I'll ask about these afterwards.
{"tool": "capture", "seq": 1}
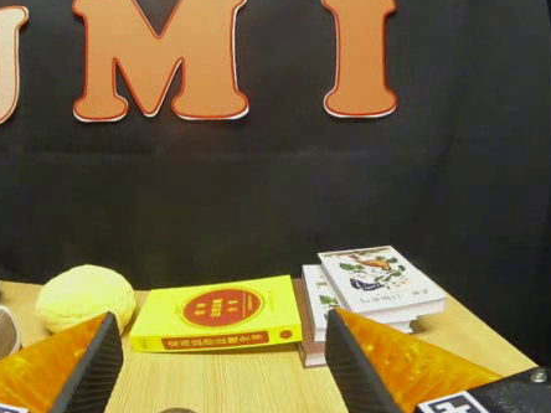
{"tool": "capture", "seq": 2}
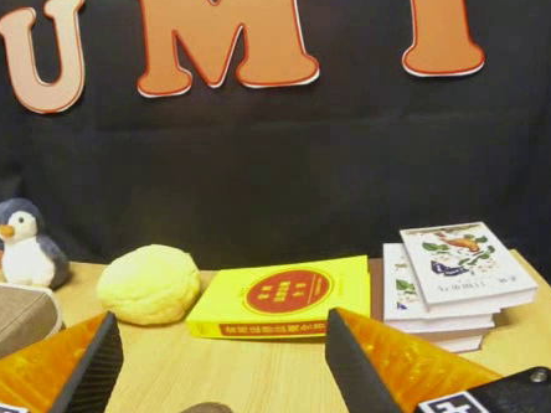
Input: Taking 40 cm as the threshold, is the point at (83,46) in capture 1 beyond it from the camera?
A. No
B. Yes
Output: B
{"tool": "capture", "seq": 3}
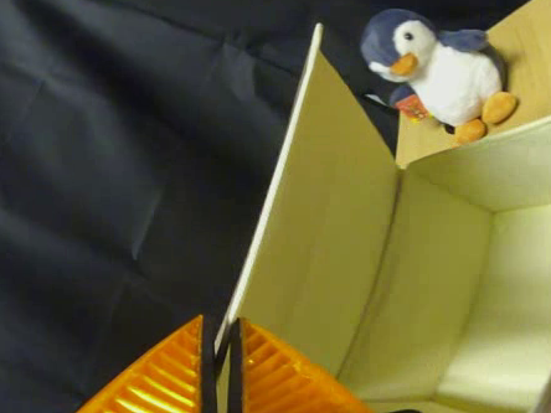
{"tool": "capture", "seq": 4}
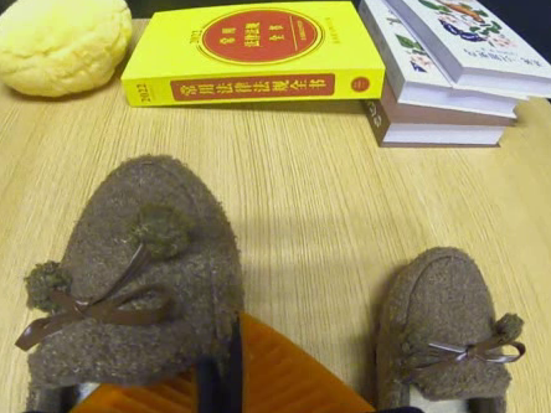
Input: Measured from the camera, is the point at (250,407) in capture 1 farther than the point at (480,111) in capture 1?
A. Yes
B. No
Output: B
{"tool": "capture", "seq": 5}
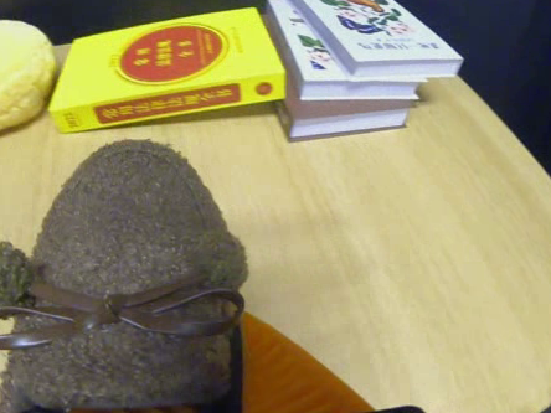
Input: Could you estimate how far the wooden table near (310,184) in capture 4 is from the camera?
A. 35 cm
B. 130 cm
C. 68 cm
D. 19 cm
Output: A
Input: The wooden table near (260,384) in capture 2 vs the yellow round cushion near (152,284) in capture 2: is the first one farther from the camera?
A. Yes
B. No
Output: B
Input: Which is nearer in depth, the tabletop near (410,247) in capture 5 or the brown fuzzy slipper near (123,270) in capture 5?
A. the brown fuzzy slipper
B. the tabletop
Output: A
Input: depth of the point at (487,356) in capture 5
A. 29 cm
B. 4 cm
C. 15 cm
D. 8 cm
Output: A
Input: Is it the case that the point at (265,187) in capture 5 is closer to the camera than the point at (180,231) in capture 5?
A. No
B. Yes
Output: A
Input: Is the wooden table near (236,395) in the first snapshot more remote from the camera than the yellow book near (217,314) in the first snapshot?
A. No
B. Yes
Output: A
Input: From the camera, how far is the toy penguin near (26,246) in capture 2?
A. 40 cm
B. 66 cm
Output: B
